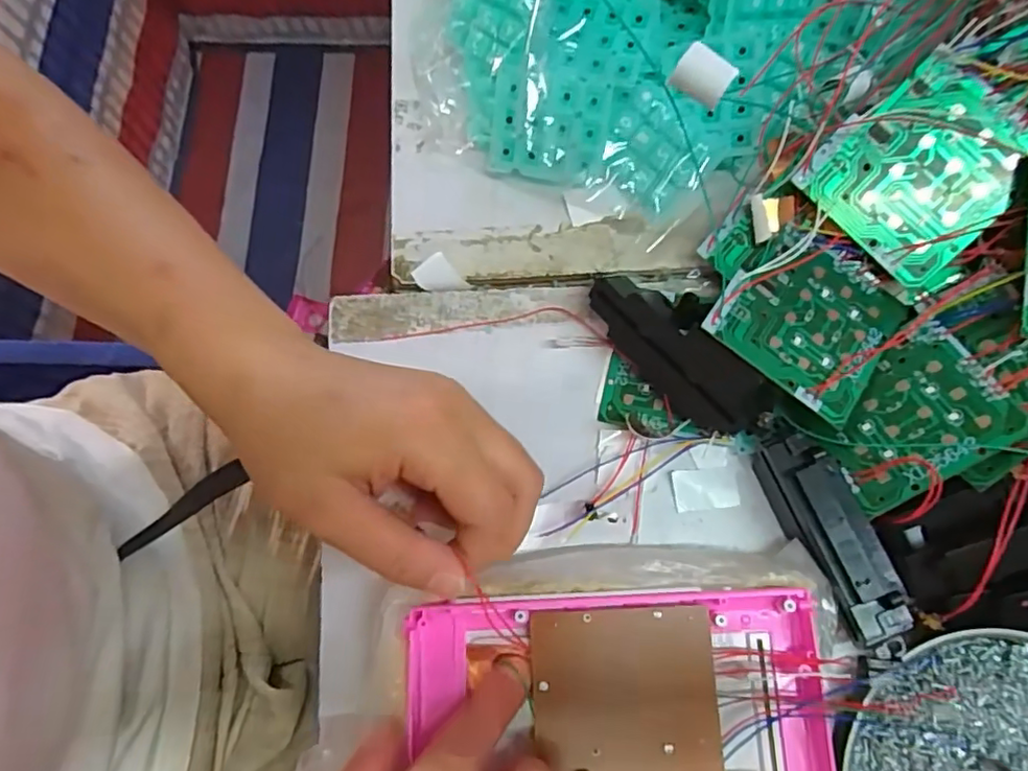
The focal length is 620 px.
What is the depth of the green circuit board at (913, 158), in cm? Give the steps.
Edge pixels: (992, 90), (853, 241)
Physical span ≈ 8.7 cm
Span in pixels = √((992 − 853)² + (241 − 90)²) = 205 px
Distance from the camera = focal length × physical span ÷ span in pixels = 620 × 8.7 ÷ 205 = 26.3 cm
